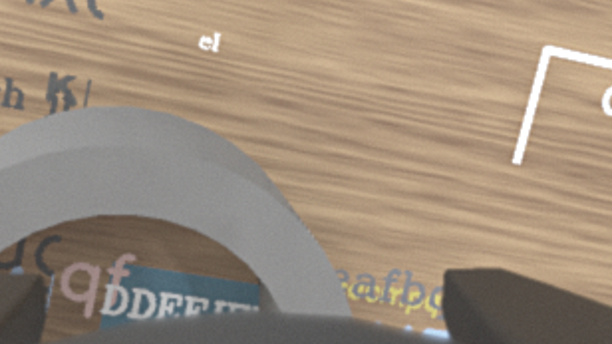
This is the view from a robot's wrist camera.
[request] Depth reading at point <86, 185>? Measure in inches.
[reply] 7.1 inches
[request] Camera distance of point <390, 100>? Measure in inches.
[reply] 9.5 inches
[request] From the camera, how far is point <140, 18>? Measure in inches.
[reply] 8.7 inches
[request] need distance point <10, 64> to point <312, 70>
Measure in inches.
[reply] 2.9 inches
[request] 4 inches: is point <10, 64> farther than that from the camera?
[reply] yes
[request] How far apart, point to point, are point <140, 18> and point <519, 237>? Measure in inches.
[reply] 4.7 inches
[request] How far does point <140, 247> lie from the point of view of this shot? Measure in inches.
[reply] 9.3 inches
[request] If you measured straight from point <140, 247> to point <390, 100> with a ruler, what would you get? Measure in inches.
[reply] 2.9 inches
